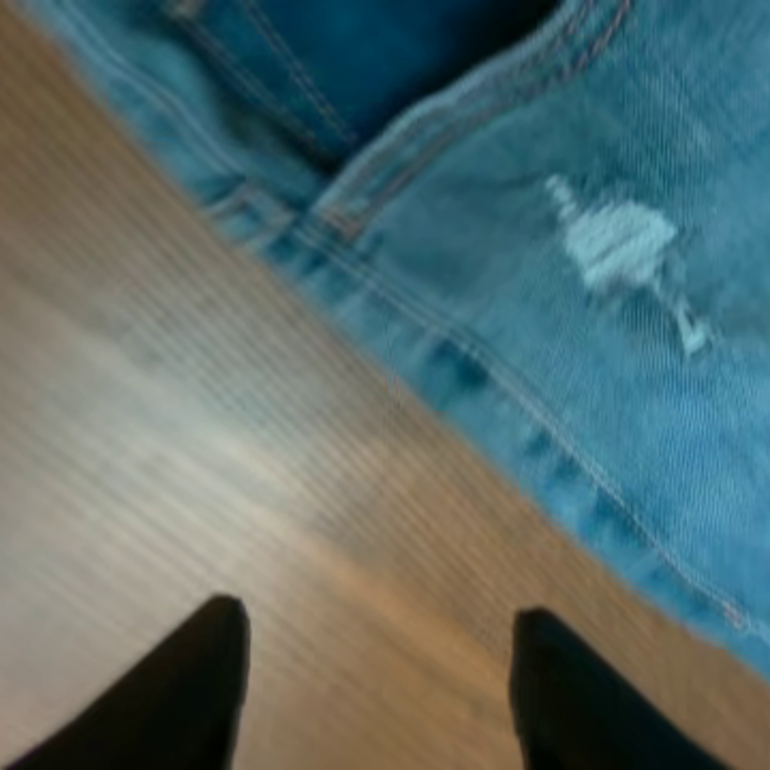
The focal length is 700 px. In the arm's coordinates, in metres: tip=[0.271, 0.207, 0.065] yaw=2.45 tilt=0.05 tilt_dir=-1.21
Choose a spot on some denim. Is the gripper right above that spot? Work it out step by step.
Denim: at (685, 238)
Spot straight below the gripper: (396, 401)
Error right in the image ≈ 0.058 m
Error up in the image ≈ 0.040 m
Image right, in the arm's axes = (cos(yaw), sin(yaw)) = (cos(2.45), sin(2.45)) = (-0.770, 0.638)
Image up, in the arm's axes = (-sin(yaw), cos(yaw)) = (-0.638, -0.770)
Move = error right · image right + error up · image up = 0.058 · (-0.770, 0.638) + 0.040 · (-0.638, -0.770) = (-0.070, 0.006) m
New position = tip + move = (0.271, 0.207) + (-0.070, 0.006) = (0.201, 0.213) m
Length of the move = √((-0.070)² + 0.006²) = 0.070 m
Lined up (within 0.02 m)? 0.070 ≥ 0.02, so no
